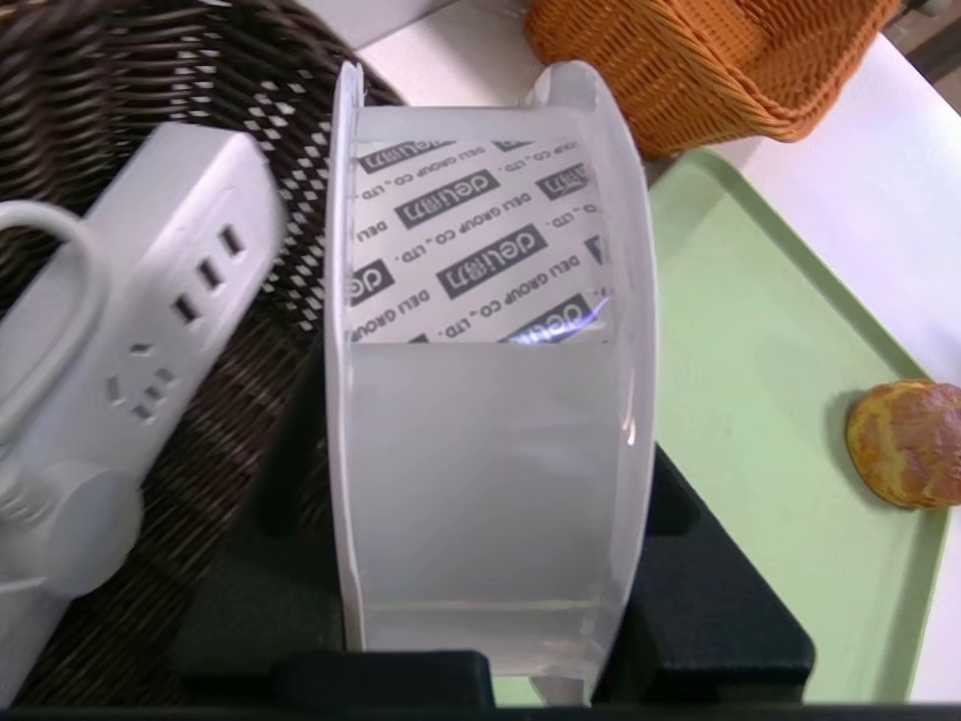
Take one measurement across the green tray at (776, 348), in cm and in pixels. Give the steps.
Physical size ≈ 29.3 cm
Opposite edges: (660, 178), (921, 636)
Size in pixels = √((921 − 660)² + (636 − 178)²) = 527 px
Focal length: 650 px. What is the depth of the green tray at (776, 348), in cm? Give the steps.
Depth = focal length × physical size ÷ size in pixels = 650 × 29.3 ÷ 527 = 36.1 cm
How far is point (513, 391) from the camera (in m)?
0.073
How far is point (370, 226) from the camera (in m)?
0.081
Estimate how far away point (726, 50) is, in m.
0.489
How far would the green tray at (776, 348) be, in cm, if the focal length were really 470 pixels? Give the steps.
Depth = focal length × physical size ÷ size in pixels = 470 × 29.3 ÷ 527 = 26.1 cm
